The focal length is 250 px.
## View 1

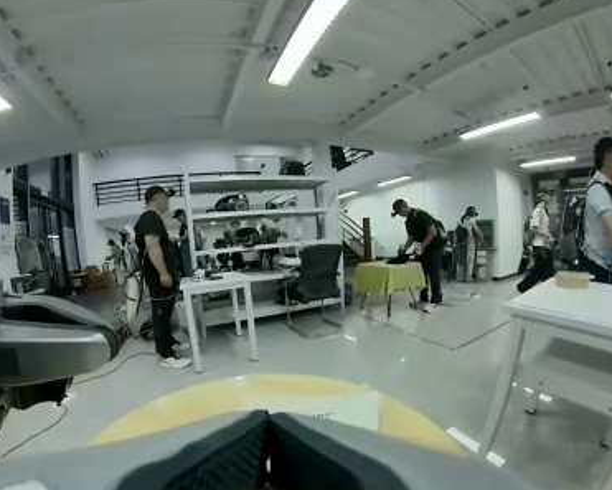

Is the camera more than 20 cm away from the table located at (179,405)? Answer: yes
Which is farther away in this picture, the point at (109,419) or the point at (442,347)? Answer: the point at (442,347)
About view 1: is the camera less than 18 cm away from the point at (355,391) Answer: no
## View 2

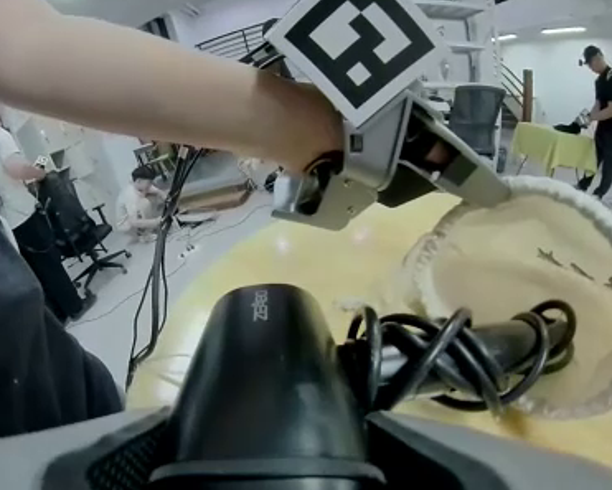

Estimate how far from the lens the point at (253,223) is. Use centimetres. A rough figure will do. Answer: 240 cm
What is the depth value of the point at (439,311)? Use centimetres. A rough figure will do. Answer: 21 cm
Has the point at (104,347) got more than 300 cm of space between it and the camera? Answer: no
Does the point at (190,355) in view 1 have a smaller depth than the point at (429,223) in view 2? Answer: no
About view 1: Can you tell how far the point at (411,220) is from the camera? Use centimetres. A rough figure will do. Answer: 347 cm
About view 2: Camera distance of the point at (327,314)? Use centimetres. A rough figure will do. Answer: 23 cm
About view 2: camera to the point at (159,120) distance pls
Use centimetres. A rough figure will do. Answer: 13 cm
